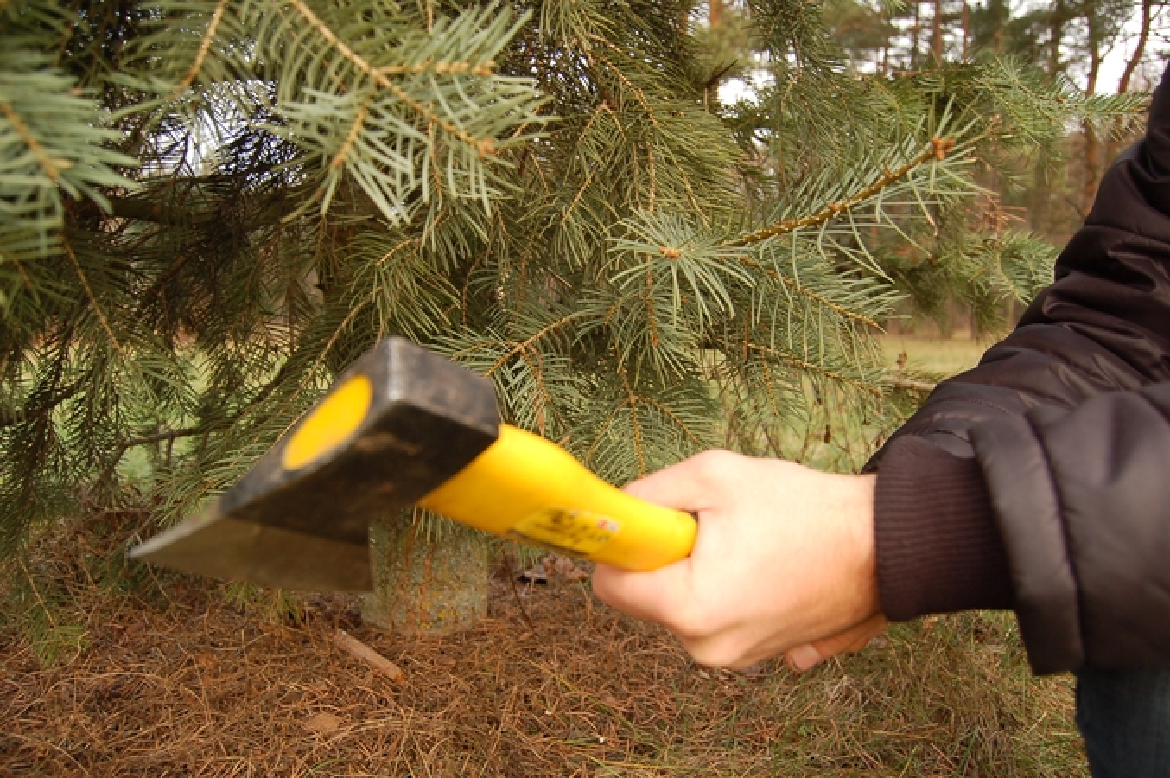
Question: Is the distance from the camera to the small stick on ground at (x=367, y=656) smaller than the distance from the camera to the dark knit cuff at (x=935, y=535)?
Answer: No

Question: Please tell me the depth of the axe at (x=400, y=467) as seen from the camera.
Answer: 14.5 inches from the camera.

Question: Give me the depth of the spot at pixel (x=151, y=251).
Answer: 24.5 inches, roughly.

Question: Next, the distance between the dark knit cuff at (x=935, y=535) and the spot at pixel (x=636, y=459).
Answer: It comes to 8.2 inches.

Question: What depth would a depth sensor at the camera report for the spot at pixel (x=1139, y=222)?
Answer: Looks like 22.2 inches.

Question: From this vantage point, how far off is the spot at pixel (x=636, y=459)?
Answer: The camera is 22.8 inches from the spot at pixel (x=636, y=459).

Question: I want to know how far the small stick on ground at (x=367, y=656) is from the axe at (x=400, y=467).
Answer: Looks like 18.2 inches.

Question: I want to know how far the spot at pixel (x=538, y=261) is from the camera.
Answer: Roughly 25.1 inches.

